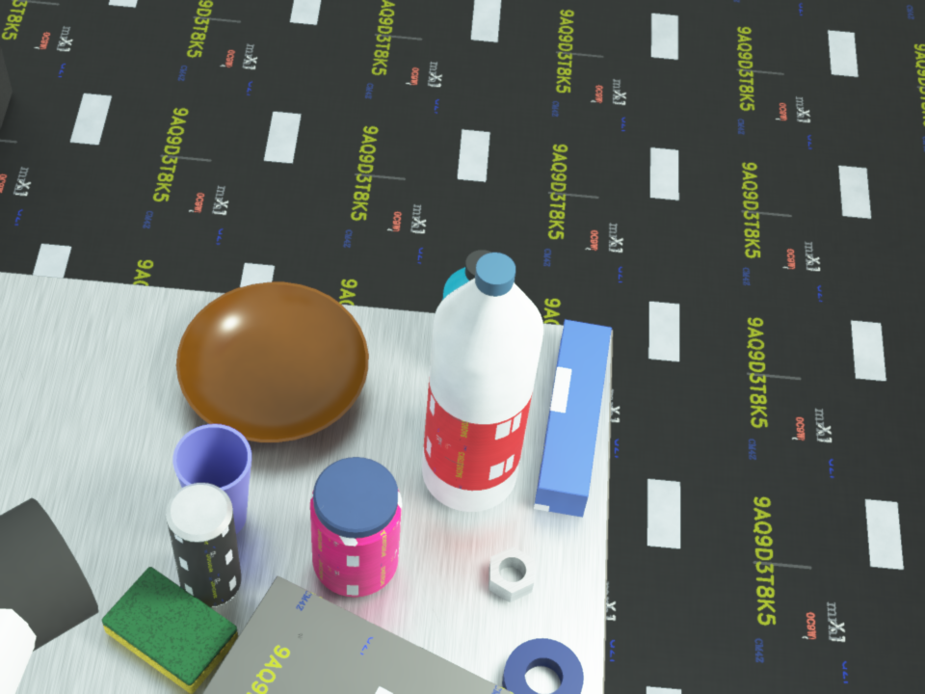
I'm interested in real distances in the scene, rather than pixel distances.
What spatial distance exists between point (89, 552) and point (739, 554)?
1264mm

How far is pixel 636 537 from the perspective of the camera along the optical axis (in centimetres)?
239.1

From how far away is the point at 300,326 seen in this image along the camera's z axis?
4.960ft

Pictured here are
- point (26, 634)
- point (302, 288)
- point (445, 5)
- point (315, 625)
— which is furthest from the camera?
point (445, 5)

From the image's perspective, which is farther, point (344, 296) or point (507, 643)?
point (344, 296)

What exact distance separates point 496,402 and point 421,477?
0.650 feet

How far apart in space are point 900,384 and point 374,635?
151.9 centimetres

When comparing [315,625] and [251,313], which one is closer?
[315,625]

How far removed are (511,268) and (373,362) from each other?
34.7cm

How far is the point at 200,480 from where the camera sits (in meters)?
1.381

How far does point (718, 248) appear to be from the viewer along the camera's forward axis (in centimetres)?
271.1

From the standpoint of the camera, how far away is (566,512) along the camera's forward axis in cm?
142.1

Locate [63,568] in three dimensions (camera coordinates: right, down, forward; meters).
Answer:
(-0.242, 0.134, 0.952)

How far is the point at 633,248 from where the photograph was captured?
8.859ft

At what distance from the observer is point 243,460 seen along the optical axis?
1346 millimetres

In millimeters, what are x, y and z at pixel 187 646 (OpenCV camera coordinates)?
(-229, 249, 1308)

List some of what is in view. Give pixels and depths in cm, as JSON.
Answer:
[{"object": "nut", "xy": [515, 562], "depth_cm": 138.3}, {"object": "box", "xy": [573, 419], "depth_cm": 143.4}]

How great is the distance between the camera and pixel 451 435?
4.331ft
